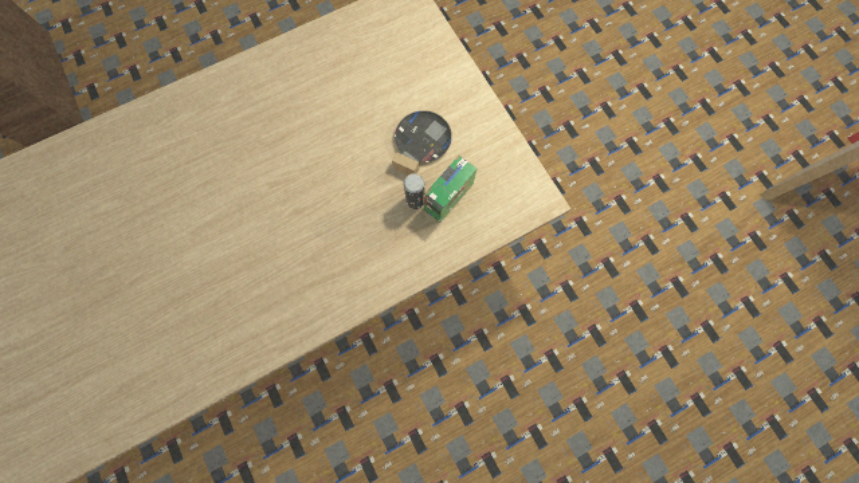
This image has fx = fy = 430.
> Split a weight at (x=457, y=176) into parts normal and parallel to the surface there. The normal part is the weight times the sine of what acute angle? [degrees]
89°.
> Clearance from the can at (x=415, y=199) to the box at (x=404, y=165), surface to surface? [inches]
1.7 inches.
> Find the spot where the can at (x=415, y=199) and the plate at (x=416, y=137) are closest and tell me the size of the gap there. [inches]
3.3 inches.
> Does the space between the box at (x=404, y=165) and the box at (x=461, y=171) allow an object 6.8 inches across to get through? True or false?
False.
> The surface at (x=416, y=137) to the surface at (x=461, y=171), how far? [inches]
8.7 inches.
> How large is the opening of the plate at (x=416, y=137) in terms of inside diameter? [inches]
6.3 inches.
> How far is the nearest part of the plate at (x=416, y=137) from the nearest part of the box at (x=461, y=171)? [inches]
2.3 inches.
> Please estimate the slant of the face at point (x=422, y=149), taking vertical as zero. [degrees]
90°.
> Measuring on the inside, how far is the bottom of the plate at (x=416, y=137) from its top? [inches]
0.5 inches.
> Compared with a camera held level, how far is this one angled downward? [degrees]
76°.
